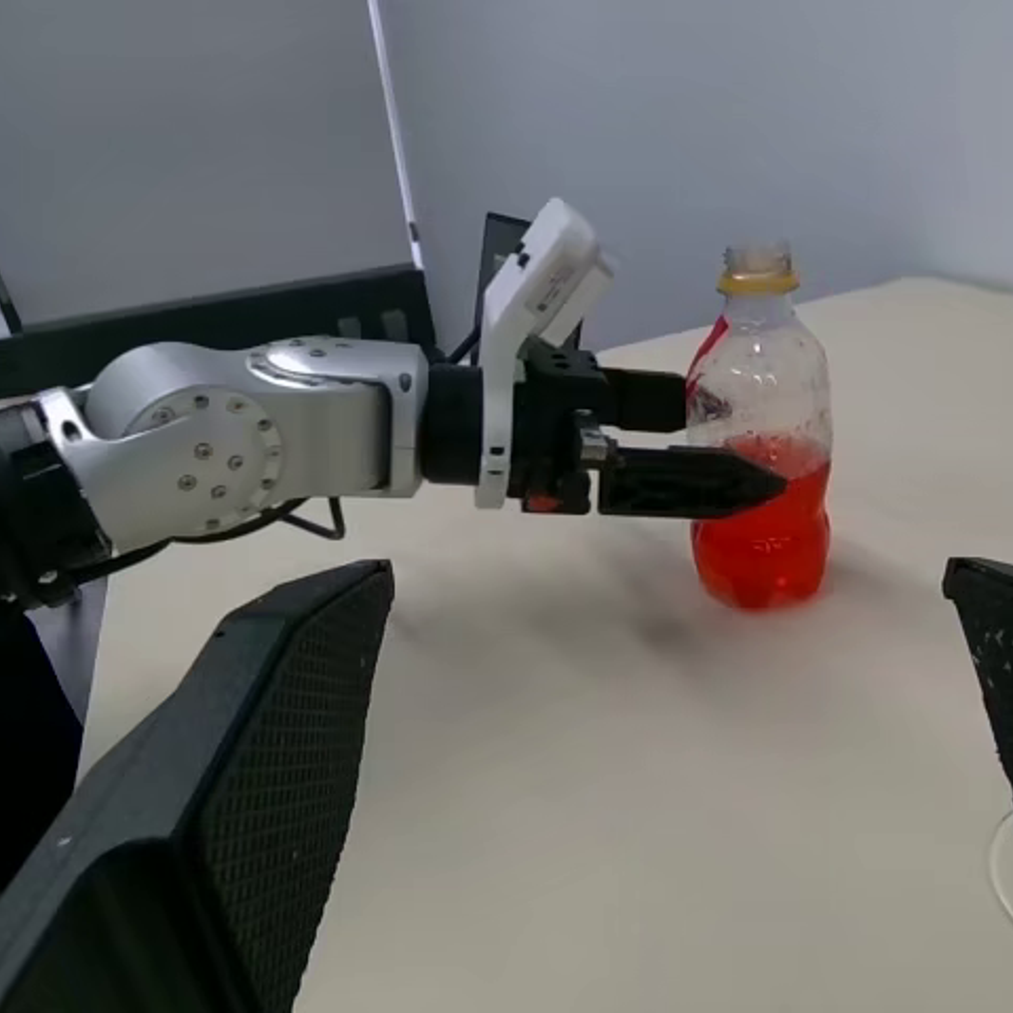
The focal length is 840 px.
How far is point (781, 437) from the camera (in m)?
0.32
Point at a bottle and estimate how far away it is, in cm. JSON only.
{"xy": [758, 391], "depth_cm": 32.1}
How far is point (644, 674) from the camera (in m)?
0.34
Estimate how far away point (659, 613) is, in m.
0.37
